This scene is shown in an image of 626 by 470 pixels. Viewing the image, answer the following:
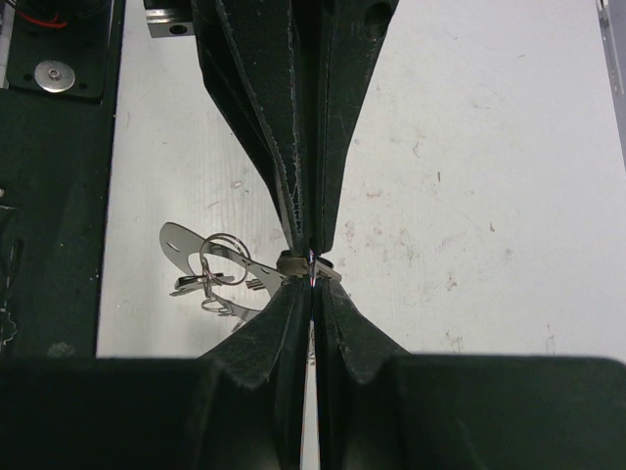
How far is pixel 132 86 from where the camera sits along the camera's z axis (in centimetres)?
38.6

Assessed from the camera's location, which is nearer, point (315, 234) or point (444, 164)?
point (315, 234)

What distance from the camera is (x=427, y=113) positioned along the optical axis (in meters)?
0.510

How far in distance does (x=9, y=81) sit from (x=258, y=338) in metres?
0.373

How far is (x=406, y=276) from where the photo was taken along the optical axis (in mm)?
452

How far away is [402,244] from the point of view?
1.504ft

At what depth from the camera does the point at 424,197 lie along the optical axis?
1.583 feet

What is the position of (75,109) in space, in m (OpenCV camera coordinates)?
(-0.201, -0.107, 0.361)

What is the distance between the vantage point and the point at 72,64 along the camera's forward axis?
0.364 m

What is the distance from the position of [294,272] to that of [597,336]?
55.3cm

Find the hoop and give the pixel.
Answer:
(242, 248)

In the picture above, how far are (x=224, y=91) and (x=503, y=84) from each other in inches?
20.97

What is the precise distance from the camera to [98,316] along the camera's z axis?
34.0 cm

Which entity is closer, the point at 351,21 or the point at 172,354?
the point at 351,21

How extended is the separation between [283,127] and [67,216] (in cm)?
29.4

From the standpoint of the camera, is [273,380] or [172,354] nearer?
[273,380]

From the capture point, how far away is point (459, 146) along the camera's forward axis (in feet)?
1.699

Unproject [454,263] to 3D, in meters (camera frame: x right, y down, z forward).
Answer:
(0.161, 0.033, 0.480)
